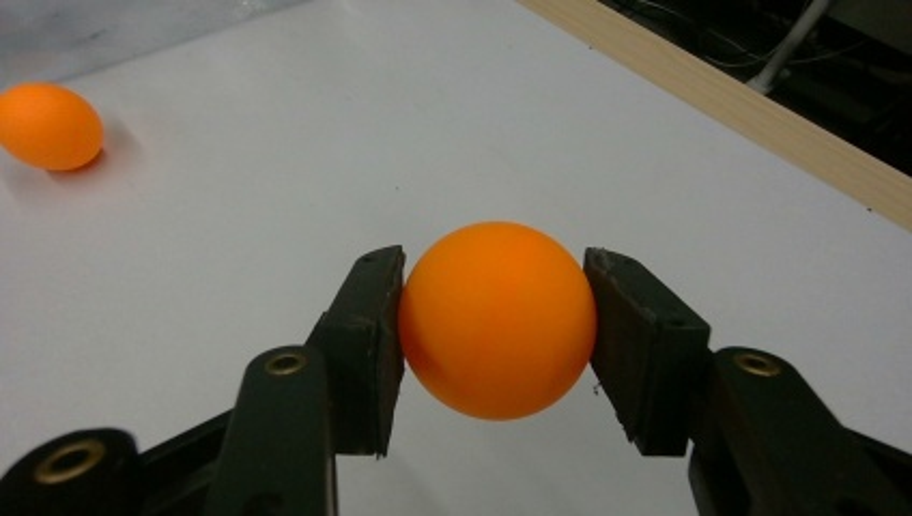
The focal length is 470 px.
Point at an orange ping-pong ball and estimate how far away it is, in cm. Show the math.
Position in the image: (497, 304)
Edge pixels: (428, 251), (566, 389)
Span in the image = √((566 − 428)² + (389 − 251)²) = 195 px
Real span ≈ 3.7 cm
Distance from the camera = focal length × real span ÷ span in the image = 470 × 3.7 ÷ 195 = 8.9 cm
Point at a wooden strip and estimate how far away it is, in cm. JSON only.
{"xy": [859, 175], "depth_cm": 28.3}
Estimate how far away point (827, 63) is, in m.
1.474
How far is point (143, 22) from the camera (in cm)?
30.7
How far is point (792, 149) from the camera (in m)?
0.299
